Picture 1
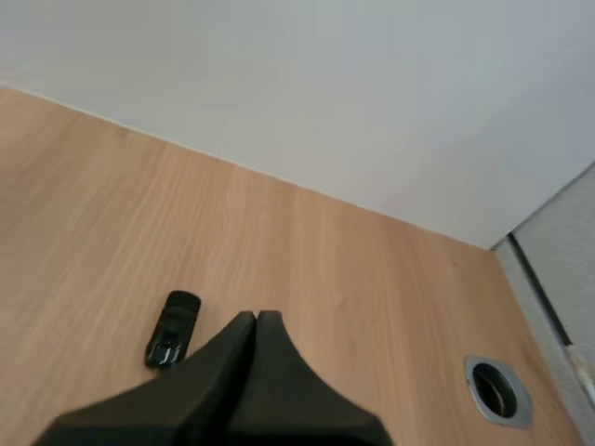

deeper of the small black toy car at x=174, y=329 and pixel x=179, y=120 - Pixel x=179, y=120
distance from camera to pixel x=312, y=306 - 35.3 centimetres
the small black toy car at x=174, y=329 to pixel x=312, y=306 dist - 13.6 centimetres
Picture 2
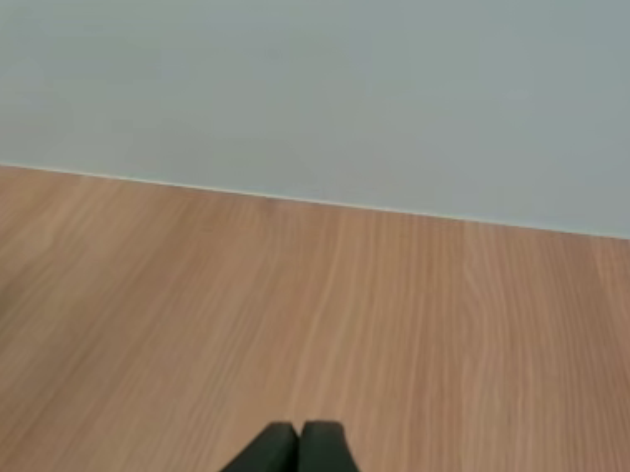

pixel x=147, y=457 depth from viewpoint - 26.2 centimetres
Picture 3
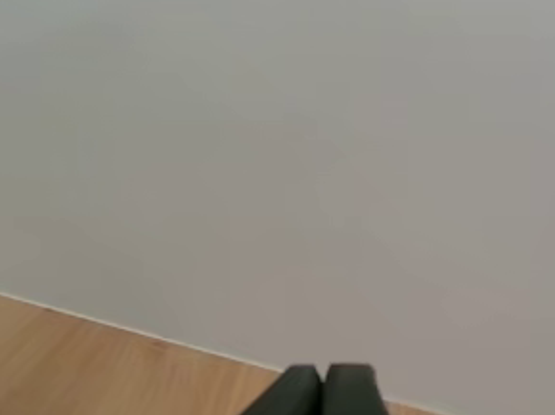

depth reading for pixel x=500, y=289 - 40.6 centimetres
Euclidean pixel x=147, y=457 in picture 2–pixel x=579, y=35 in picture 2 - 30.6 centimetres
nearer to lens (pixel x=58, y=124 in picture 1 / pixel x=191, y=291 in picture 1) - Pixel x=191, y=291 in picture 1
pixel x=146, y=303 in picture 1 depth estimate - 28.9 centimetres
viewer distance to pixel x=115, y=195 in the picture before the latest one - 44.1 centimetres
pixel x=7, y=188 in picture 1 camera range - 30.7 centimetres
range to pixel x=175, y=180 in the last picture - 42.3 centimetres
